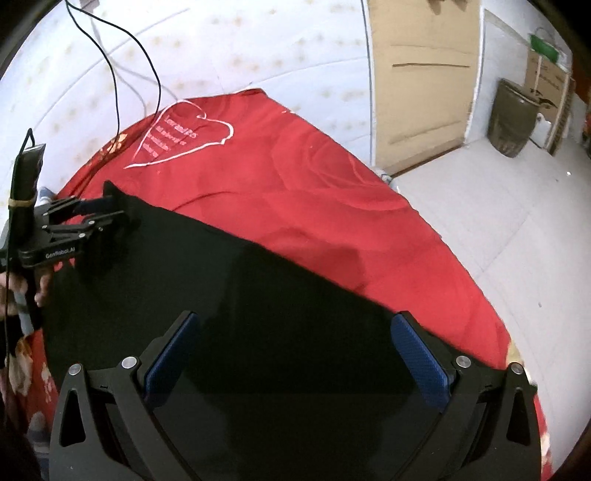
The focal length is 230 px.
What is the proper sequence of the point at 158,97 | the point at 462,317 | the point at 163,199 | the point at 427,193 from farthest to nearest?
1. the point at 427,193
2. the point at 158,97
3. the point at 163,199
4. the point at 462,317

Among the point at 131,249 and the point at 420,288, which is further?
the point at 131,249

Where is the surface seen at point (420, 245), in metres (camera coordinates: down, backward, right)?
(-0.002, -0.163, 0.102)

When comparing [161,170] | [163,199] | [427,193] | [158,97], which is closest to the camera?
[163,199]

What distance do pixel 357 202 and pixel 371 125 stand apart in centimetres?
64.9

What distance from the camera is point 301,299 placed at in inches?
5.93

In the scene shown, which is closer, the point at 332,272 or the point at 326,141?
the point at 332,272

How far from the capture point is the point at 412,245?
0.539ft

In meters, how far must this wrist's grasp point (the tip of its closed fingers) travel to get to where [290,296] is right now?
0.024

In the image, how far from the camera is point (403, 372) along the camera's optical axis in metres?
0.116

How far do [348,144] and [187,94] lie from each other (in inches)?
20.76

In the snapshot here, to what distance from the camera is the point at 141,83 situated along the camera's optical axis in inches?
11.91

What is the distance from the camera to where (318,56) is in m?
0.426

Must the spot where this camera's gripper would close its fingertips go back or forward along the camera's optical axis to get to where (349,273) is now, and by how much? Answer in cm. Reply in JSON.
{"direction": "forward", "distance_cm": 3.1}

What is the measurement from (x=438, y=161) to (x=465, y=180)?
6.79 inches

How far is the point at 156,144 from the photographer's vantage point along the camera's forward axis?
0.331m

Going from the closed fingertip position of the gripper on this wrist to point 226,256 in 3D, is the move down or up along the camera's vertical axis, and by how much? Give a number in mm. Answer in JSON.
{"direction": "up", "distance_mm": 30}

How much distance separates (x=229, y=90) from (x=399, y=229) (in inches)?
19.11

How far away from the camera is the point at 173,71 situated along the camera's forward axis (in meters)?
0.320

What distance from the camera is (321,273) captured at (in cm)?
16.2

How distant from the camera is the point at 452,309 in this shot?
132 millimetres

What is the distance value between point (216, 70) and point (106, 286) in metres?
0.474

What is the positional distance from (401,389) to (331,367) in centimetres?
4.9

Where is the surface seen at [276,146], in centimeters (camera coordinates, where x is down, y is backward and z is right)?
(-13.2, -27.3, -2.2)

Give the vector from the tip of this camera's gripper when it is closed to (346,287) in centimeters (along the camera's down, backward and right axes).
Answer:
(-0.9, -2.6, 3.6)

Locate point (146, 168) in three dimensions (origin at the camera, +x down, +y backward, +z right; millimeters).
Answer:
(-131, -301, -242)

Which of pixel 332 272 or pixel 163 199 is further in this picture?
pixel 163 199
